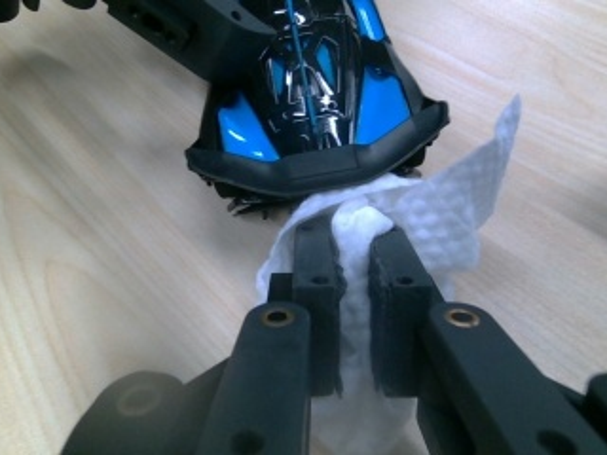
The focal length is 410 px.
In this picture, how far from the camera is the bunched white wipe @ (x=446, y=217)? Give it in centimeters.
8.8

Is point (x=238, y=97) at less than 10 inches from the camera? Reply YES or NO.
YES

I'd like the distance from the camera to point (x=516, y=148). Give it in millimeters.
137

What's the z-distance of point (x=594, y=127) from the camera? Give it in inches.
5.4

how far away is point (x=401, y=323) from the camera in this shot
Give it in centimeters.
6.9

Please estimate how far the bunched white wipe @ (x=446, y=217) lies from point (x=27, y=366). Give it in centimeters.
12.0

